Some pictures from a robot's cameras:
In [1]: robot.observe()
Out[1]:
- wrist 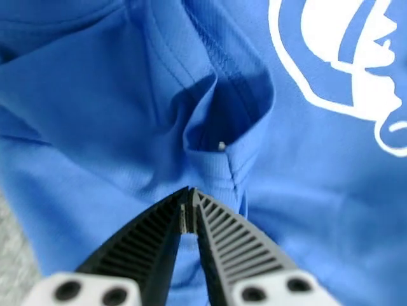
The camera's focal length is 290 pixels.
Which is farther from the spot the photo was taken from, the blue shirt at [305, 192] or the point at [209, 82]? the blue shirt at [305, 192]
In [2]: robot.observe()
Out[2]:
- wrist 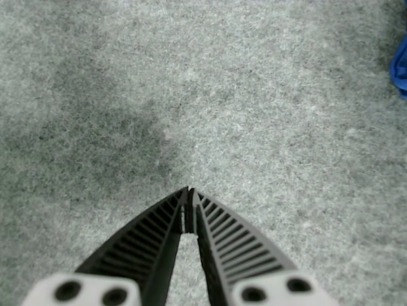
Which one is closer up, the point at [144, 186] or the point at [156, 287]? the point at [156, 287]
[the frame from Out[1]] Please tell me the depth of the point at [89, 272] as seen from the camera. 7.9 cm
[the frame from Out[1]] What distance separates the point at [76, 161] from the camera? 13.9 cm
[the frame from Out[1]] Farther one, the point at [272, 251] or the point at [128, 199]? the point at [128, 199]
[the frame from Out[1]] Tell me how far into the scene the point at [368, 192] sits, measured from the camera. 15.5 cm
